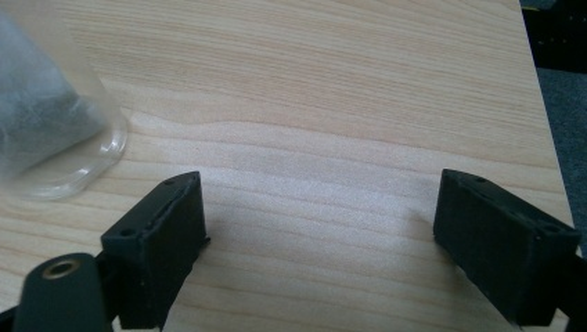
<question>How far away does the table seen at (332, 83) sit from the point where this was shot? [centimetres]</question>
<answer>14 centimetres.</answer>
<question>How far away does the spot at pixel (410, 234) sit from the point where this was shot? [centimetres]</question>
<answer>10 centimetres.</answer>
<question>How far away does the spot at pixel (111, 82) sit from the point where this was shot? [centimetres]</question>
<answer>14 centimetres.</answer>
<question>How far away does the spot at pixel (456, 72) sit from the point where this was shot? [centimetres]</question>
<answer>14 centimetres.</answer>
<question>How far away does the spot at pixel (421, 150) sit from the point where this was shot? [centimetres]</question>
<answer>12 centimetres.</answer>
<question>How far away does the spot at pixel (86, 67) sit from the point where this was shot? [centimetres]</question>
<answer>14 centimetres.</answer>
